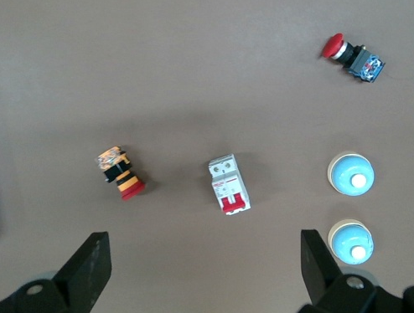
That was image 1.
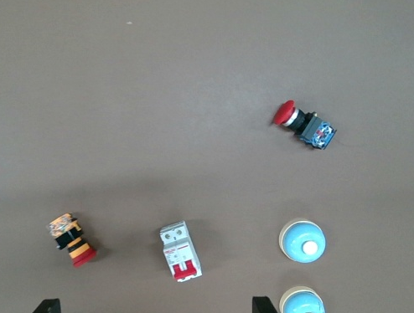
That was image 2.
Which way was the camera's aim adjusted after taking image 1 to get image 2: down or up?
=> up
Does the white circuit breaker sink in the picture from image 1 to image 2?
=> yes
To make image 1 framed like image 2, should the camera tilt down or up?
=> up
